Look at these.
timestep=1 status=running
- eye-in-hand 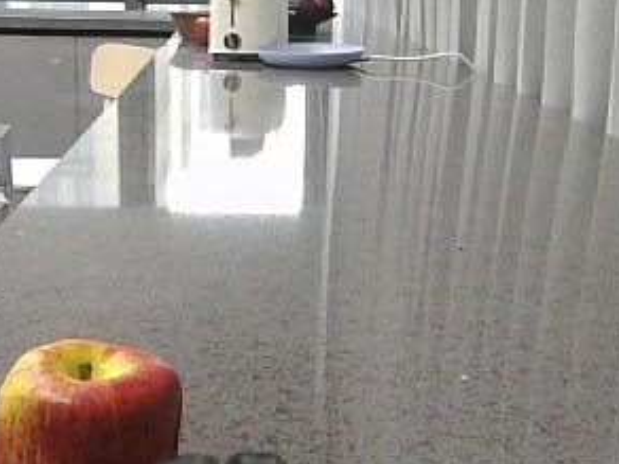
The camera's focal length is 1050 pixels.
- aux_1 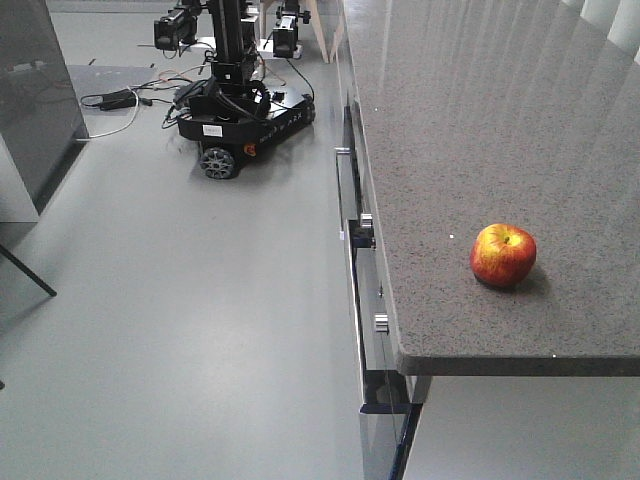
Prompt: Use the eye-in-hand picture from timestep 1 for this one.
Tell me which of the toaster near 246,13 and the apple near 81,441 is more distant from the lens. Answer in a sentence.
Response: Measured from the camera, the farther of the toaster near 246,13 and the apple near 81,441 is the toaster.

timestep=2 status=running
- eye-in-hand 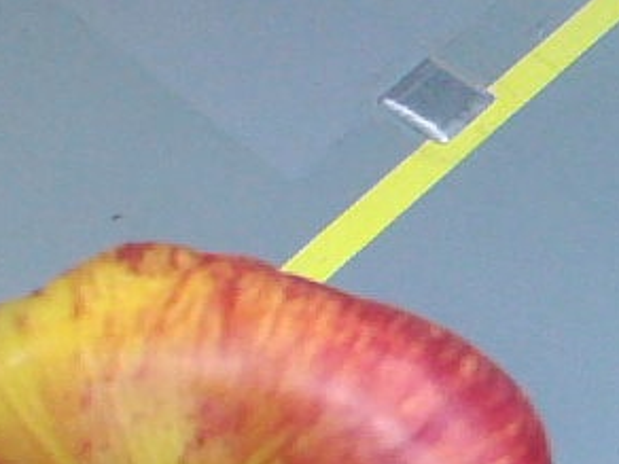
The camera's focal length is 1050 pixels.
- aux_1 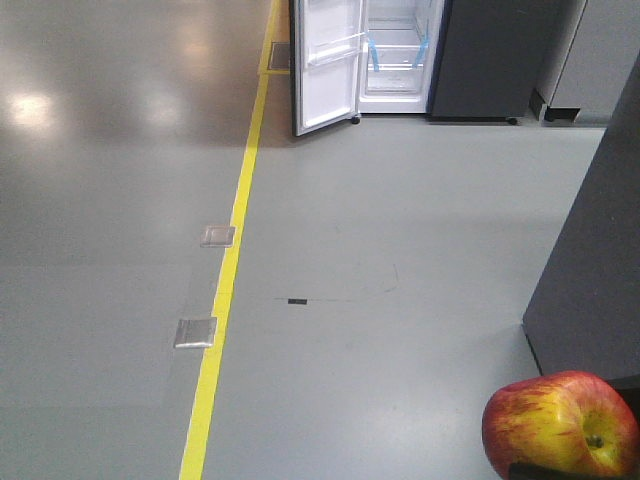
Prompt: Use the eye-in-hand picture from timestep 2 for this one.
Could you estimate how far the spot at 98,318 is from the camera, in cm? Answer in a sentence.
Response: The spot at 98,318 appears at a camera distance of 9.2 cm.

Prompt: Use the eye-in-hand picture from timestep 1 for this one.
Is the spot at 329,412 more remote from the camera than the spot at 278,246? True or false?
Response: false

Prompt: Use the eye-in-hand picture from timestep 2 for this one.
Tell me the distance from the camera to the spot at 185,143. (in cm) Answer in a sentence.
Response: The z-distance from the camera to the spot at 185,143 is 141.4 cm.

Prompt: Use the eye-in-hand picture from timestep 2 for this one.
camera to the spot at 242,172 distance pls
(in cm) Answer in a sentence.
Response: From the lens, the spot at 242,172 is about 138.8 cm away.

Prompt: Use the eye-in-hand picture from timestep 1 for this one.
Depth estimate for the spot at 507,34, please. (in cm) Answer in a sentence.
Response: Relative to the camera, the spot at 507,34 sits at a depth of 187.9 cm.

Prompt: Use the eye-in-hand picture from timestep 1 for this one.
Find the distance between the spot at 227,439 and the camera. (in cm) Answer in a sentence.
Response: The image puts the spot at 227,439 at a depth of 46.8 cm.

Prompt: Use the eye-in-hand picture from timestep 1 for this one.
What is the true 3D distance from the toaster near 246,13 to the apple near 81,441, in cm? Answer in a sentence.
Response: The segment joining the toaster near 246,13 and the apple near 81,441 has a length of 193.8 cm.

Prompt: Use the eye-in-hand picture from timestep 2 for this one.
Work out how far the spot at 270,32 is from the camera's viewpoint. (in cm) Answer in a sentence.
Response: The camera is separated from the spot at 270,32 by 153.4 cm.

